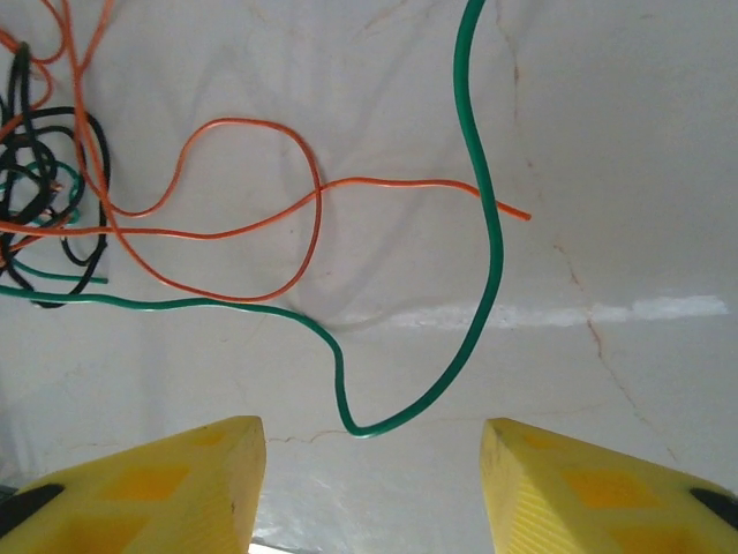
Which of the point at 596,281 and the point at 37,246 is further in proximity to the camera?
the point at 37,246

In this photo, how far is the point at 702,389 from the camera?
124 mm

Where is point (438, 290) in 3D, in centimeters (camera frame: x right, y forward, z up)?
(2.3, 14.6, -0.4)

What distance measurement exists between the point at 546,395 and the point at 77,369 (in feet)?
0.81

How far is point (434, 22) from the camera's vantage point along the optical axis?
0.390 feet

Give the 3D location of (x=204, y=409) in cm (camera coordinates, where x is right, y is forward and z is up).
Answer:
(-7.9, 21.9, -6.4)

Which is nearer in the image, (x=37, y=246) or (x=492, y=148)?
(x=492, y=148)

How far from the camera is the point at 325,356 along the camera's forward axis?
0.17 meters

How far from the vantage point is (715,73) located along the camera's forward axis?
100 millimetres

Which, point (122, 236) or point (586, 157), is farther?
point (122, 236)

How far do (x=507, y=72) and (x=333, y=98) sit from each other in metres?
0.05

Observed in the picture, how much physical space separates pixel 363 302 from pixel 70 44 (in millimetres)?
149

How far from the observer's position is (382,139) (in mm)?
136

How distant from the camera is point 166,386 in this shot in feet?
0.74

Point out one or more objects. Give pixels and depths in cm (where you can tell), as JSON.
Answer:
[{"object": "table", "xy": [600, 139], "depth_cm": 11.3}, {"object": "green strand", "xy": [490, 289]}]

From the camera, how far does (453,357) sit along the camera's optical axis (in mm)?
152

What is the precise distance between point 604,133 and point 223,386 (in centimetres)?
17.9

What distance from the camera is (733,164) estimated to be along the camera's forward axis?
0.10m
